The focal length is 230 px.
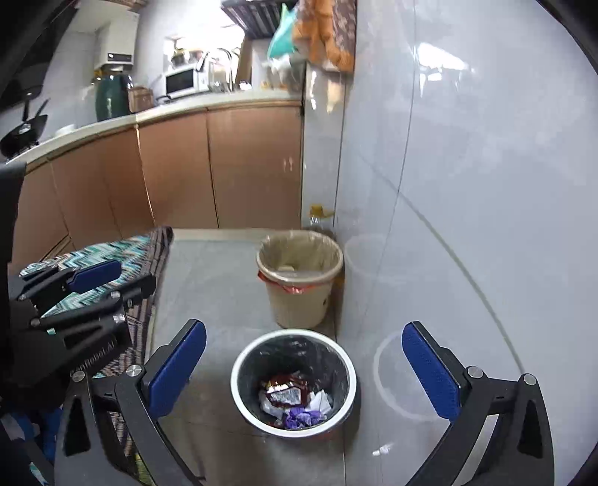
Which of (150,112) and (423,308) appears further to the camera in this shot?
(150,112)

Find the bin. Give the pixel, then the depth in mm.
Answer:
(239,368), 410 mm

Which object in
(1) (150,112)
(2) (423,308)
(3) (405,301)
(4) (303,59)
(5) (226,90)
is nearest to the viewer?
(2) (423,308)

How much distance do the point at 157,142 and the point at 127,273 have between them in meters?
0.95

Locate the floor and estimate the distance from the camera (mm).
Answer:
(221,283), 982 mm

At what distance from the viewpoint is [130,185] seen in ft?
2.99

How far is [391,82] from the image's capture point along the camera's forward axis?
0.28 meters

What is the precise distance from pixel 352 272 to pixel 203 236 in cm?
97.7

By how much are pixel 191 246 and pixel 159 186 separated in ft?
1.30

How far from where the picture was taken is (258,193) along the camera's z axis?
1.09 meters

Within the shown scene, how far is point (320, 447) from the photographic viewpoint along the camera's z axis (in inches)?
18.12

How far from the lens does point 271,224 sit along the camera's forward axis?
1202 mm

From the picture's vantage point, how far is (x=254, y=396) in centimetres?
44.9

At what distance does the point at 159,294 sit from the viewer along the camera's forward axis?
311mm

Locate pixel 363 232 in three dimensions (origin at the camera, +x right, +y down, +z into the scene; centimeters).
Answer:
(12.9, -4.8, 49.8)

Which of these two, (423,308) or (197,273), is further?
(197,273)

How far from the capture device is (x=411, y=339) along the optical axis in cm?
9.7

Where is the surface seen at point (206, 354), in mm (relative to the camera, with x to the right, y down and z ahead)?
(-339, 342, 687)

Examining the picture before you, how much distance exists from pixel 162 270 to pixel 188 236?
39.71 inches
